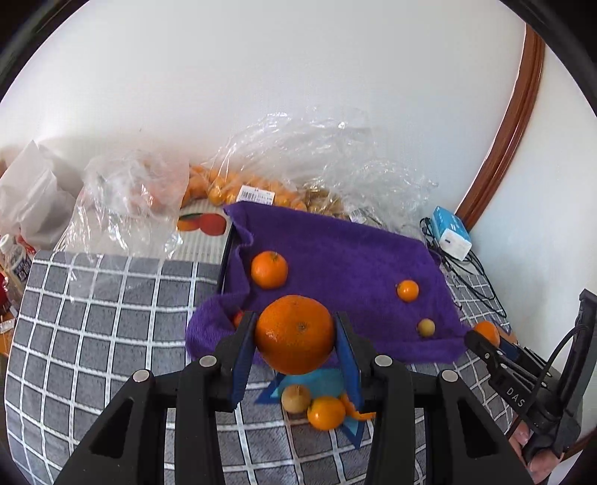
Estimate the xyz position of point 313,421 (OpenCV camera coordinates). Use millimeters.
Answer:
(16, 139, 159)

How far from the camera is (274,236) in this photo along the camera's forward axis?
0.324 meters

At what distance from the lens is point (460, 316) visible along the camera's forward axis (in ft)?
1.026

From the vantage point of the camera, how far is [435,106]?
357 mm

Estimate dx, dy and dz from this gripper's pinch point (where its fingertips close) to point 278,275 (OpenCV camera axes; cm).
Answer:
(-1.8, -1.7, 11.6)

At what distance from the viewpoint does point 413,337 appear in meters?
0.264

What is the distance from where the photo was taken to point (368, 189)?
410 millimetres

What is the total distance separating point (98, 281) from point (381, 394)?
0.931 feet

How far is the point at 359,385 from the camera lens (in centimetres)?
6.8

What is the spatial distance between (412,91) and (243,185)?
399 millimetres

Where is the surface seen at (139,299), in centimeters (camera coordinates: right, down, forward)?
(-16.6, 4.4, 20.1)

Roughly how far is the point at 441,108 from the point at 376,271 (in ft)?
1.373

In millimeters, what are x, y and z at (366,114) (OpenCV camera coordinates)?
(140, -284, 370)

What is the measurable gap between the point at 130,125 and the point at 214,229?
0.940 ft

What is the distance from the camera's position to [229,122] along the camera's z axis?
346 mm

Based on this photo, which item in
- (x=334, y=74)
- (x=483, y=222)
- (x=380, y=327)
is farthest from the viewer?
(x=483, y=222)

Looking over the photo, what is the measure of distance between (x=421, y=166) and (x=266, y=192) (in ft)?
1.293

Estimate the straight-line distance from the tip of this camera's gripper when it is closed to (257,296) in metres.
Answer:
0.125

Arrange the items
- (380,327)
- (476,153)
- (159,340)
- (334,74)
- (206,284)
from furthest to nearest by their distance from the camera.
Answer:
(476,153) → (334,74) → (380,327) → (206,284) → (159,340)

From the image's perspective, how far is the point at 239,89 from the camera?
0.305 m

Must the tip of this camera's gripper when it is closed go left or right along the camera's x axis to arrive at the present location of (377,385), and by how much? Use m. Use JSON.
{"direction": "right", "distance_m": 0.029}

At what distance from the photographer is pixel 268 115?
0.310 meters

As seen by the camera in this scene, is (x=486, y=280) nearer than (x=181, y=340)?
No

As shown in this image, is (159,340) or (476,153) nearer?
(159,340)

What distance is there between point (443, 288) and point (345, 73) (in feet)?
1.343

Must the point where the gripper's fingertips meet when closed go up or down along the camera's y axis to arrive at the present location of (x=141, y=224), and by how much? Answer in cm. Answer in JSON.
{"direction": "up", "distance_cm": 7.7}

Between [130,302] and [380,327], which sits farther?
[380,327]
